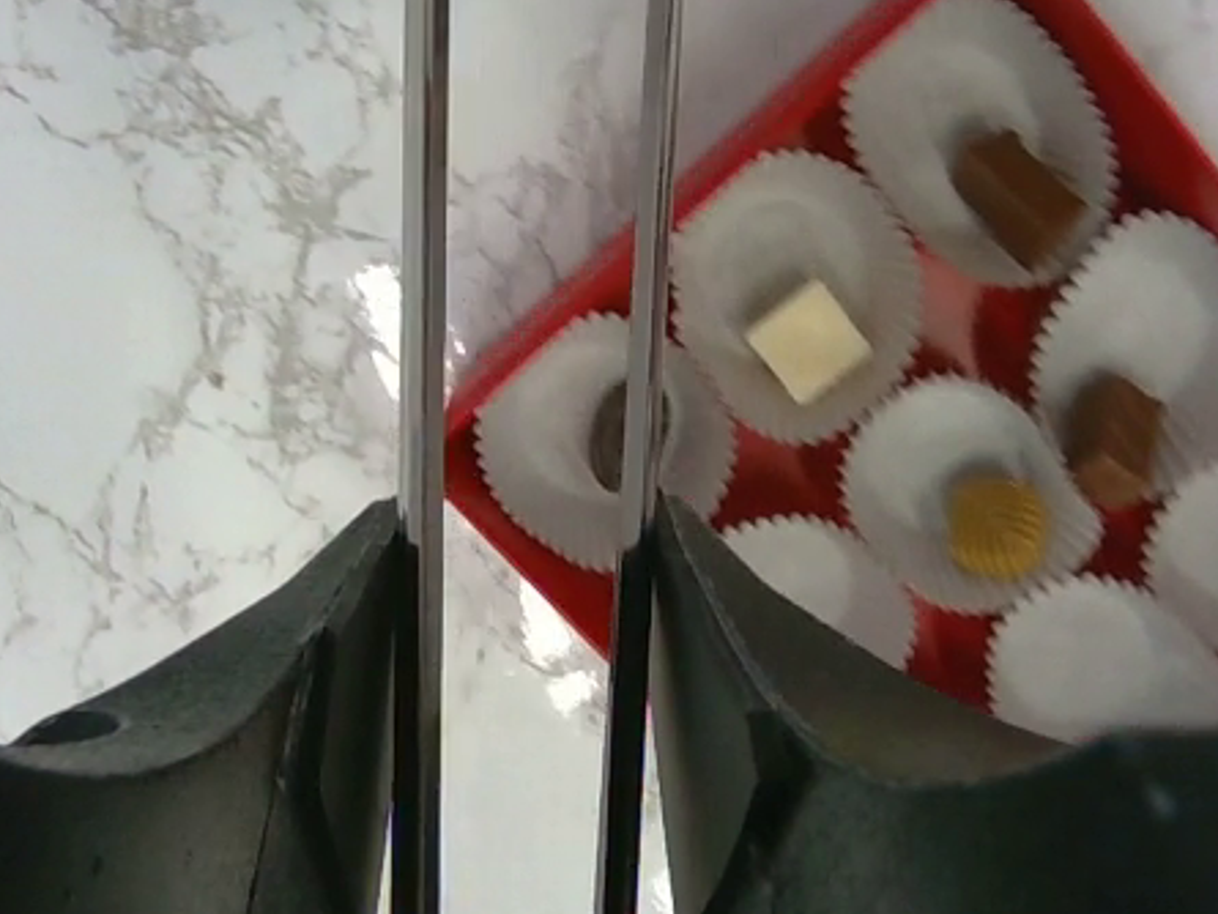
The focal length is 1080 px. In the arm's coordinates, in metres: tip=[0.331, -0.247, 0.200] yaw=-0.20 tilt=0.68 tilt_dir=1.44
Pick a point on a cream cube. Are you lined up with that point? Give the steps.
Cream cube: pixel (806, 340)
Going straight down, the gripper lands at: (563, 344)
Offset right in the image ≈ 0.070 m
Offset up in the image ≈ 0.000 m
Image right, in the arm's axes = (cos(yaw), sin(yaw)) = (cos(-0.20), sin(-0.20)) = (0.980, -0.199)
Image up, in the arm's axes = (-sin(yaw), cos(yaw)) = (0.199, 0.980)
Move = offset right × image right + offset up × image up = 0.070 × (0.980, -0.199) + 0.000 × (0.199, 0.980) = (0.069, -0.014) m
New position = tip + move = (0.331, -0.247) + (0.069, -0.014) = (0.400, -0.261) m
Length of the move = √(0.069² + (-0.014)²) = 0.070 m
Lined up (within 0.02 m)? 0.070 ≥ 0.02, so no
